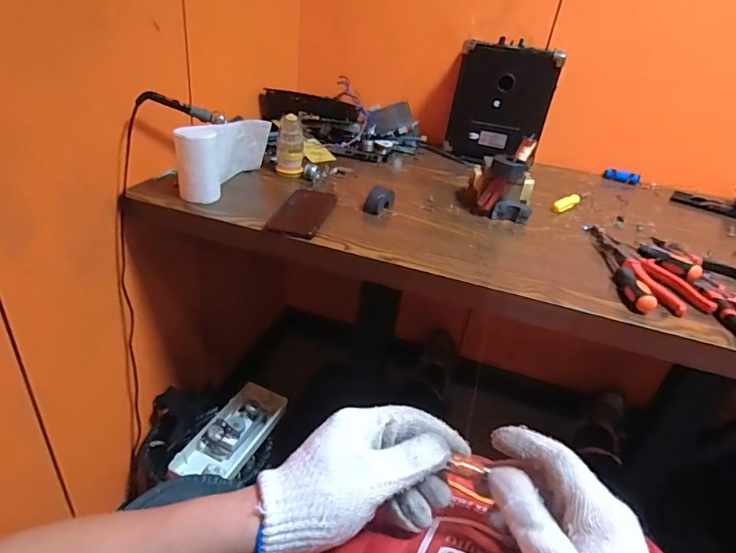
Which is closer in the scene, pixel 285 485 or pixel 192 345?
pixel 285 485

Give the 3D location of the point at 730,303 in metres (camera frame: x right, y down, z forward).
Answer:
(0.467, 0.035, 0.617)

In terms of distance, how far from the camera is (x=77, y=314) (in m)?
0.71

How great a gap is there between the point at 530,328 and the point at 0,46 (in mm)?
1271

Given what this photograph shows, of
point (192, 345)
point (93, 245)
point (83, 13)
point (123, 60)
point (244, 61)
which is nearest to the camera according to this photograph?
point (83, 13)

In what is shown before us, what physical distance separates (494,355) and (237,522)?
46.11 inches

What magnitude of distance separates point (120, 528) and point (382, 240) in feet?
1.57

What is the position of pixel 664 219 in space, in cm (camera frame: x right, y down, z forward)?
(54.4, -10.4, 87.4)

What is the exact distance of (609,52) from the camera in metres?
1.03

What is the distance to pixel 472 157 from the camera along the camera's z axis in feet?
3.44

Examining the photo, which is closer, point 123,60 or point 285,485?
point 285,485

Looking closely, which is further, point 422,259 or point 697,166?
point 697,166

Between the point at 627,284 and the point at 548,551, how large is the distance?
1.460 ft

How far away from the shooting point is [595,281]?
66.2cm

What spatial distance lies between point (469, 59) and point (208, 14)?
512mm

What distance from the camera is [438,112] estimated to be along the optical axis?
110.3 cm

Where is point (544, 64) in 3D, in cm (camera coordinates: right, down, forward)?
(35.3, -42.5, 95.0)

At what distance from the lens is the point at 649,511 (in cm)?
106.5

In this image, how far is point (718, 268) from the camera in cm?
71.5

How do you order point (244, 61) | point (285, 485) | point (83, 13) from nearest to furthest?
point (285, 485)
point (83, 13)
point (244, 61)

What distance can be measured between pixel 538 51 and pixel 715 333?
638 mm

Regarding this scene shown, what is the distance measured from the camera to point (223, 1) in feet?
2.65

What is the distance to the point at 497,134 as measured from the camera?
3.395 ft
